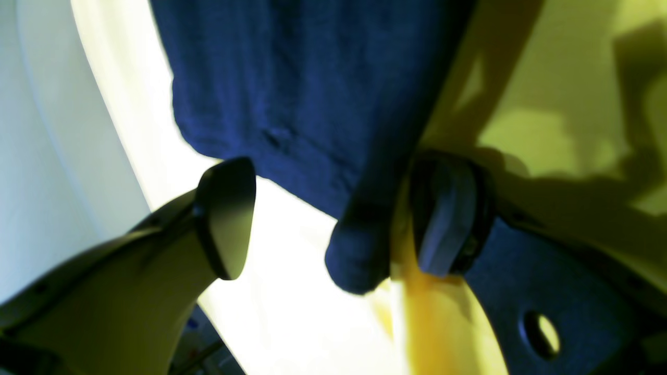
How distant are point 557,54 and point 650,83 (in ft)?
0.08

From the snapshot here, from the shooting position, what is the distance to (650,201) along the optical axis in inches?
3.01

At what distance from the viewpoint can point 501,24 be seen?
7.4cm

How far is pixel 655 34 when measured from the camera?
0.07 meters

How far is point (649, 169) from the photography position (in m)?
0.07

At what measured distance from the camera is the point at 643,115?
0.07 metres

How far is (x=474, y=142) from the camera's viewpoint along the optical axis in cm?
9.0

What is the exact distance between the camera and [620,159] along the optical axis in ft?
0.24

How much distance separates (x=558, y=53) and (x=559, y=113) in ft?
0.05

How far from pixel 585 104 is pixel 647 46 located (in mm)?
19

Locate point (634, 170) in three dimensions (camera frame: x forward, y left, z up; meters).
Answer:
(0.076, -0.081, 0.006)

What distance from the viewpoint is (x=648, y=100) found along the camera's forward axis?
0.07 meters

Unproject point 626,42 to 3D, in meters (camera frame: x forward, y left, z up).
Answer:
(0.068, -0.071, 0.037)

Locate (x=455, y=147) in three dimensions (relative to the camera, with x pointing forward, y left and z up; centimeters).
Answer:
(9.5, -3.9, 1.4)

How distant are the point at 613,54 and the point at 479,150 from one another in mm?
39

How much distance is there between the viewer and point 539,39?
7.0 cm
